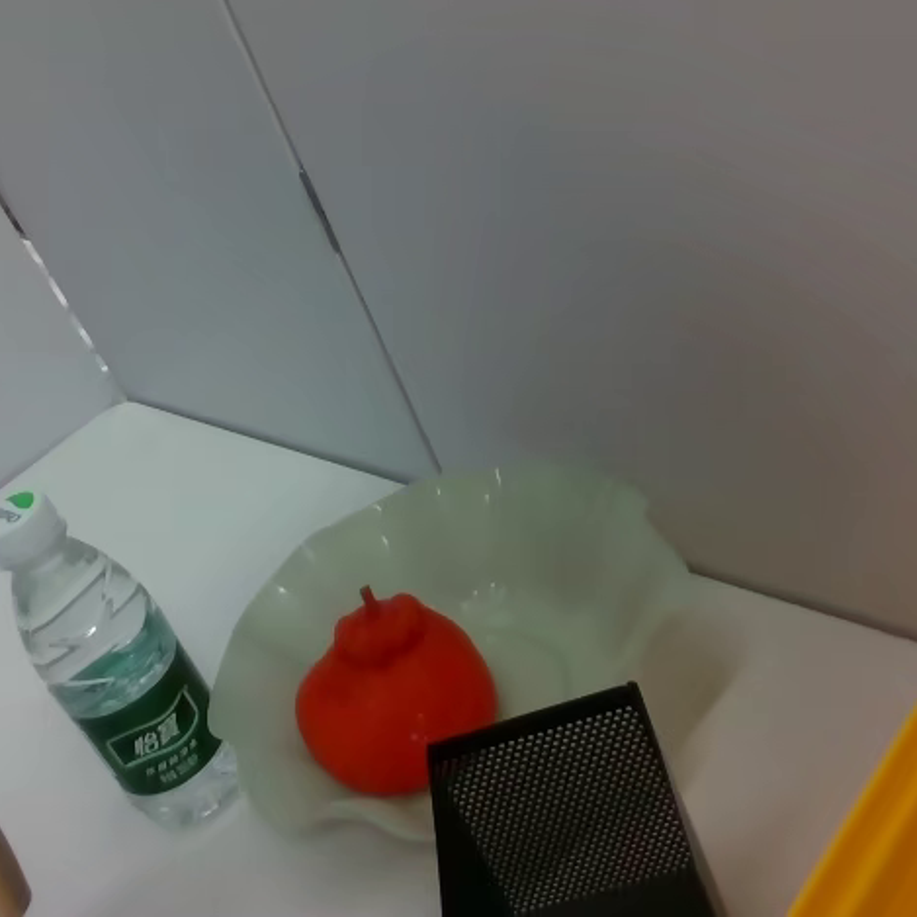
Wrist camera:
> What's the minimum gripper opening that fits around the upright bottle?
about 5.8 centimeters
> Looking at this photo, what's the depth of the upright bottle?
about 51.3 centimeters
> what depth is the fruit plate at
about 55.4 centimeters
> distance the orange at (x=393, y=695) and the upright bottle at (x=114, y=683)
about 12.1 centimeters
